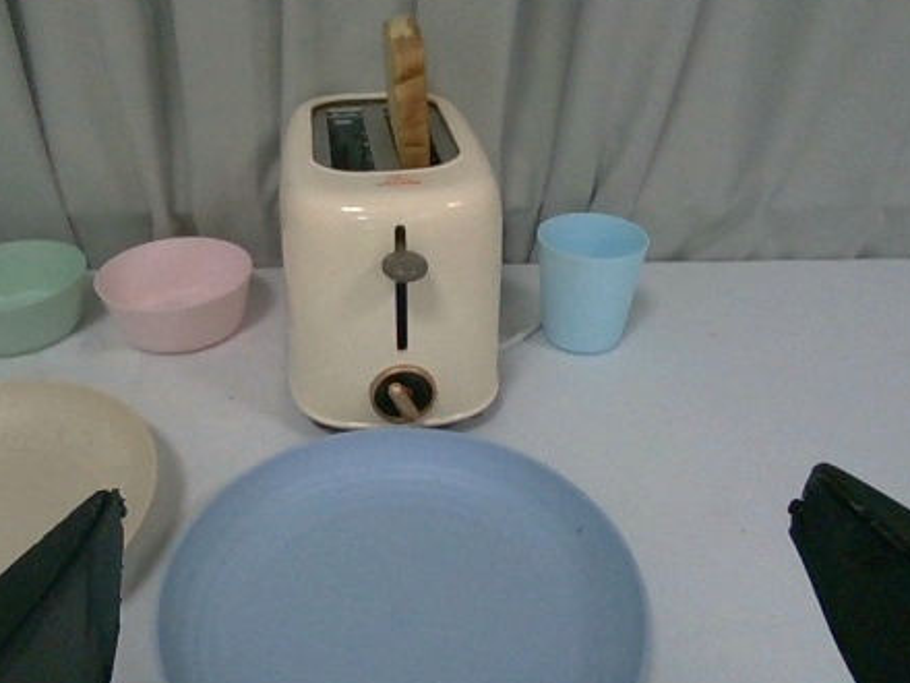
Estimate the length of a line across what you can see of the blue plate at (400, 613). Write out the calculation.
Physical span ~ 22.4 cm
Edge pixels: (158, 613), (646, 613)
Span in pixels = 646 - 158 = 488 px
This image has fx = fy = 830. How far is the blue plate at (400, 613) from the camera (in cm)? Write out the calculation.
Distance from the camera = focal length * physical span / span in pixels = 830 * 22.4 / 488 = 38.1 cm
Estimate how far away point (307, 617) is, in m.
0.40
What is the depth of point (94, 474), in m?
0.49
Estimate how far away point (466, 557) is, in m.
0.43
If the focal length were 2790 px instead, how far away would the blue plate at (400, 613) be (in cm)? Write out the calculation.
Distance from the camera = focal length * physical span / span in pixels = 2790 * 22.4 / 488 = 128.1 cm
